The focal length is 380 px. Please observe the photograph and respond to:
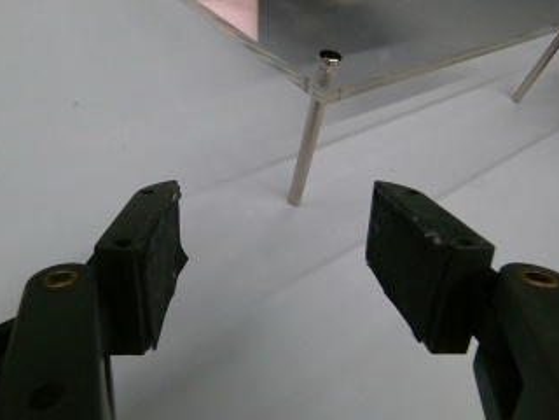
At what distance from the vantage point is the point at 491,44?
18.8 centimetres

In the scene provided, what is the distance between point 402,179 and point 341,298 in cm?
8.4

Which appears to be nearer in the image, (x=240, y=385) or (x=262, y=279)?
(x=240, y=385)

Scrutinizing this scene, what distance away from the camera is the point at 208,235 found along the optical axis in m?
0.158

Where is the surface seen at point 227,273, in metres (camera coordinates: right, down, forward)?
(-0.021, 0.026, 0.151)

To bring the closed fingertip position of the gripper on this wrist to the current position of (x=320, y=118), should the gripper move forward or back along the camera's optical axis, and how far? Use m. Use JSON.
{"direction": "forward", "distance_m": 0.031}

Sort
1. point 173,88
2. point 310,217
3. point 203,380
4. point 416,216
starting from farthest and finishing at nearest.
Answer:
point 173,88
point 310,217
point 203,380
point 416,216

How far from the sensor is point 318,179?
0.633 ft

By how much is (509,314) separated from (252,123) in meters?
0.159

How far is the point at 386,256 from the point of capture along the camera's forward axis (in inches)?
3.71

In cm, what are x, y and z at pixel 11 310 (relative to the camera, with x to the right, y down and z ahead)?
(-9.1, 3.4, 12.1)

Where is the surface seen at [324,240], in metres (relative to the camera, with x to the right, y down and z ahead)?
(0.020, 0.014, 0.173)

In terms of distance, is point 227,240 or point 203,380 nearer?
point 203,380

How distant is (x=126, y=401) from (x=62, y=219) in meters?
0.073

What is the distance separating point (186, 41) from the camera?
22.6cm

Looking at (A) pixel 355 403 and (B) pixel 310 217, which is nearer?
(A) pixel 355 403

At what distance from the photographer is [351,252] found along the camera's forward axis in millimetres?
173

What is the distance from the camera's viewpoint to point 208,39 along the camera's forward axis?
0.233 metres

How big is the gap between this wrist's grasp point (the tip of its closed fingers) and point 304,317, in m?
0.051

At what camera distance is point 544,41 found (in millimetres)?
372

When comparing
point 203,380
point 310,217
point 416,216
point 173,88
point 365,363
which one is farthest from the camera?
point 173,88

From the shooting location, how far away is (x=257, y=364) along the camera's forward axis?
0.441ft

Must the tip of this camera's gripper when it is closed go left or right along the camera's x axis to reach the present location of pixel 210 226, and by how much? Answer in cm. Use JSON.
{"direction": "left", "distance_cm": 3.0}

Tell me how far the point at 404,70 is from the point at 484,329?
4.17 inches

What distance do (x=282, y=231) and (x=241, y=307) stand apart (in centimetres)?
4.0

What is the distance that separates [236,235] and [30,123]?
0.107 meters

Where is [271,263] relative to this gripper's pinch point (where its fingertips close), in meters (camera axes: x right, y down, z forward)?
(-0.004, 0.015, 0.045)
